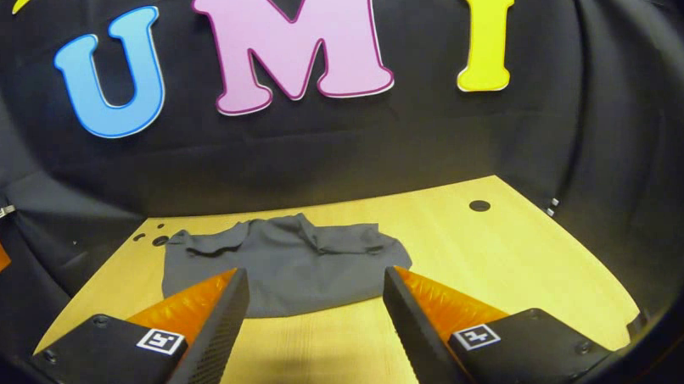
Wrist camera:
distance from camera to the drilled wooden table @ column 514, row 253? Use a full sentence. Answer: The drilled wooden table @ column 514, row 253 is at a depth of 44.7 cm.
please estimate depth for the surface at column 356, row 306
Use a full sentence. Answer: Seen from the camera, the surface at column 356, row 306 lies at a depth of 40.8 cm.
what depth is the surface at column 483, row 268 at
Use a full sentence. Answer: Seen from the camera, the surface at column 483, row 268 lies at a depth of 43.8 cm.
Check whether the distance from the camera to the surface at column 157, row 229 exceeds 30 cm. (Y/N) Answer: Y
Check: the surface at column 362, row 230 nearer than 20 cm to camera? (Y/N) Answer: N
